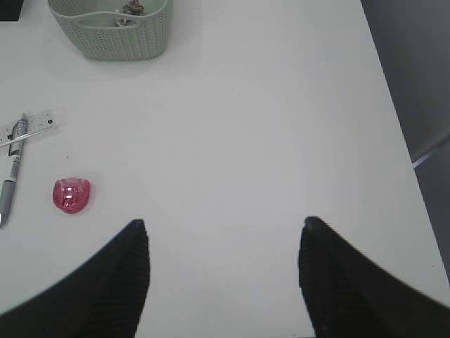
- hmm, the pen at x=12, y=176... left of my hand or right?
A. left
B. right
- A. left
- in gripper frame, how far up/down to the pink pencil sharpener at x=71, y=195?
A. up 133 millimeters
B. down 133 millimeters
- B. down 133 millimeters
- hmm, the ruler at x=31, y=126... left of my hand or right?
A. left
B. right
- A. left
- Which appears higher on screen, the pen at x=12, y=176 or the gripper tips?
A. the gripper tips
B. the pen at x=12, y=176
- B. the pen at x=12, y=176
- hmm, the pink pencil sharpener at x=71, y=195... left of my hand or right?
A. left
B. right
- A. left
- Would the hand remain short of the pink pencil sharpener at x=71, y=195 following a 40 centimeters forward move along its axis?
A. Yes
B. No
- B. No
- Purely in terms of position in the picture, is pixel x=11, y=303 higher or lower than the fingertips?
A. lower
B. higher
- A. lower
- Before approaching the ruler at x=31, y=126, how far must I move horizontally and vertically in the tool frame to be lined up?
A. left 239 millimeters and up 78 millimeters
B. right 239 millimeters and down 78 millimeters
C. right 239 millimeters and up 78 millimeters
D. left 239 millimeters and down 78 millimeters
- D. left 239 millimeters and down 78 millimeters
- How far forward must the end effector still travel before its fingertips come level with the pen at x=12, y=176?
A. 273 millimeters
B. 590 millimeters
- A. 273 millimeters
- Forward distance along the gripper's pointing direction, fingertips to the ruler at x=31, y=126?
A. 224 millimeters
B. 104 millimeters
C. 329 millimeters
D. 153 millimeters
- C. 329 millimeters
